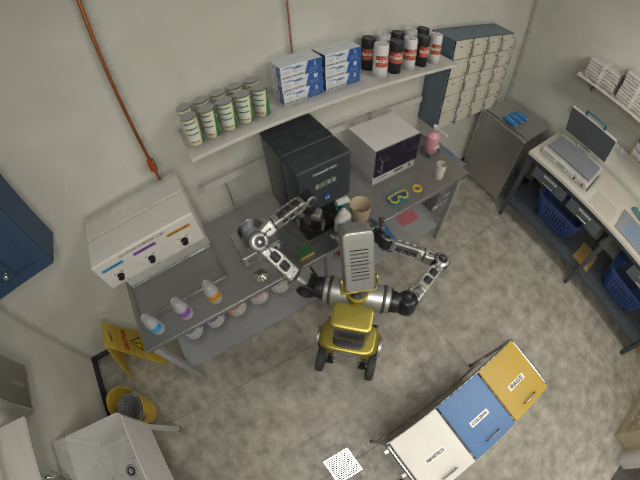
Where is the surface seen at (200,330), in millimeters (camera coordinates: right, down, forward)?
(-882, 668, 2242)

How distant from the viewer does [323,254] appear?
1.857 m

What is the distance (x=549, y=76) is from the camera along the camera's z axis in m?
2.330

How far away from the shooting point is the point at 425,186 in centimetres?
212.2

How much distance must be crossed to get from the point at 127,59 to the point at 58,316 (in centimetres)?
179.6

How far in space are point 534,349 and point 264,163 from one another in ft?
8.506

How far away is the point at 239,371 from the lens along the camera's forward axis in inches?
91.58

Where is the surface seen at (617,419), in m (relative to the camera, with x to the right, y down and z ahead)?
(2.698, 1.628, 1.755)

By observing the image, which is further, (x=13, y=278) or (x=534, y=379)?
(x=534, y=379)

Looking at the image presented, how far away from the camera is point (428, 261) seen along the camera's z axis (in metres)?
1.509

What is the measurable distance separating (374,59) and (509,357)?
6.032 ft

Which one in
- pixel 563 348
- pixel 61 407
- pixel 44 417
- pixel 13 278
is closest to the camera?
pixel 13 278

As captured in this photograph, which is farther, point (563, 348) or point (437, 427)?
point (563, 348)

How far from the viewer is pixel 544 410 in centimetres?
196.1

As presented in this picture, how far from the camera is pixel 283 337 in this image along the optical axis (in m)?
2.476

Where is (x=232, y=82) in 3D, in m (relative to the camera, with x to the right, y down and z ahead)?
(-0.426, -0.766, 1.426)

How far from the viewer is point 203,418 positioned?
2.112m

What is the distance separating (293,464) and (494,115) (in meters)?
3.427

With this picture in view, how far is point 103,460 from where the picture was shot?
4.688ft

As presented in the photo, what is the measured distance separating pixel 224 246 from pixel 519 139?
2634 millimetres

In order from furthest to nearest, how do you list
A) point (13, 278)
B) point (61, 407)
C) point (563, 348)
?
point (563, 348) → point (61, 407) → point (13, 278)

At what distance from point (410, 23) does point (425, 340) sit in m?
2.276
